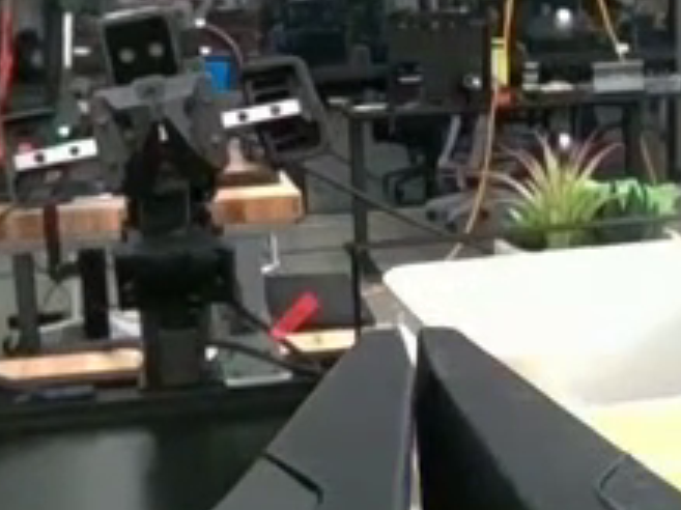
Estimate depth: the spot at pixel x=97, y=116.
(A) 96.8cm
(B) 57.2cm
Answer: (B) 57.2cm
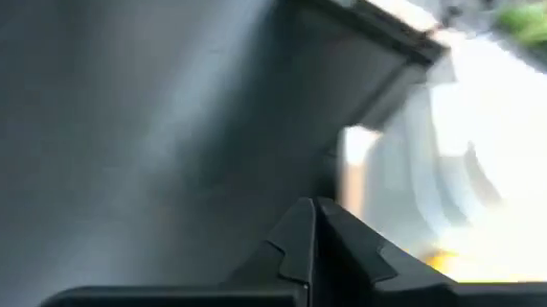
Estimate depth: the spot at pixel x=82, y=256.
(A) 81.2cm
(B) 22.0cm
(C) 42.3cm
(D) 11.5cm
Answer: (B) 22.0cm
